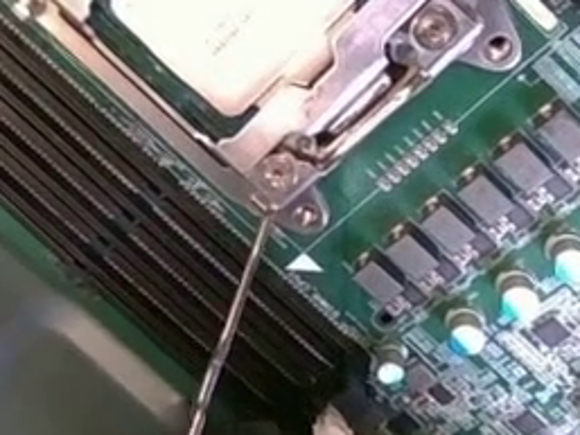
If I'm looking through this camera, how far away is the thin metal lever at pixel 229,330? Maybe 0.225 m.
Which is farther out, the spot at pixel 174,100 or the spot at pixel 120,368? The spot at pixel 120,368 is more distant.
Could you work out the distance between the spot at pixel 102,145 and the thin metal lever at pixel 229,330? 0.057 m
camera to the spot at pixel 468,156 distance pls About 0.200 m.
